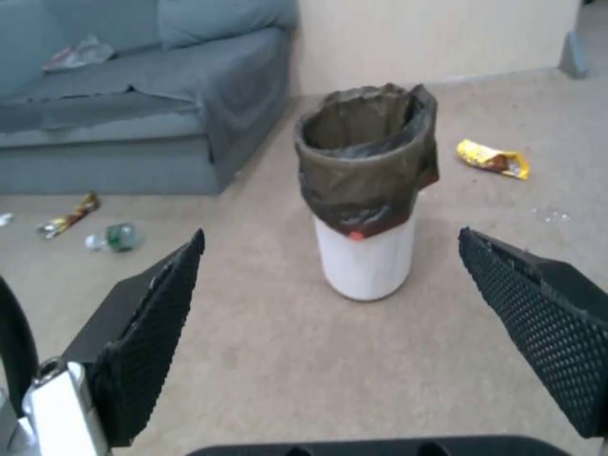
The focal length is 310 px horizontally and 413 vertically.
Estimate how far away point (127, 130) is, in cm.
104.6
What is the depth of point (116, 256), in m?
0.927
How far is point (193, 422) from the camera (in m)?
0.525
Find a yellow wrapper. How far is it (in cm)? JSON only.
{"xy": [507, 163], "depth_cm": 87.9}
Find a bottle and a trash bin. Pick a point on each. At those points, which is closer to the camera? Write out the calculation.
Bottle: pixel (121, 238), depth ≈ 91.4 cm
Trash bin: pixel (366, 146), depth ≈ 50.6 cm
Compare the depths: 50.6 < 91.4
Answer: trash bin
